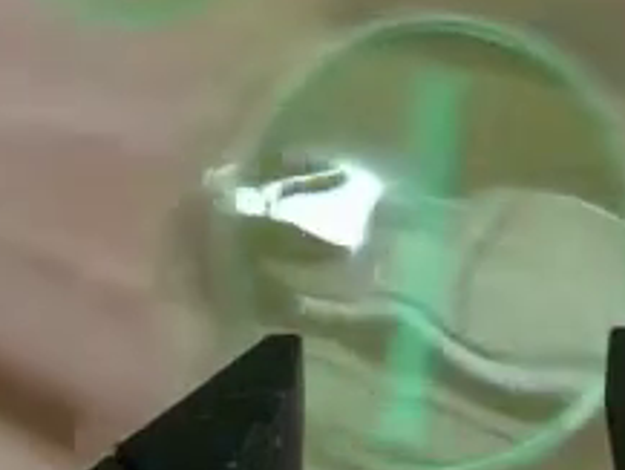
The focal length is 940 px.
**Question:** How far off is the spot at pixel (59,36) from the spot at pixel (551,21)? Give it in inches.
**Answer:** About 7.0 inches

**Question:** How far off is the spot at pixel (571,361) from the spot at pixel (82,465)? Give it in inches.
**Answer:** About 5.7 inches

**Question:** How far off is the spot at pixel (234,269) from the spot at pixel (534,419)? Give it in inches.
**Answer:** About 4.0 inches

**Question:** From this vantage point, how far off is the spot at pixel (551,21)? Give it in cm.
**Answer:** About 23.5 centimetres

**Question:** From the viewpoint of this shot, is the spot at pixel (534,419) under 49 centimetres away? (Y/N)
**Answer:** Y

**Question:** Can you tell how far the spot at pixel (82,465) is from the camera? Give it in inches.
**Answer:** About 11.1 inches

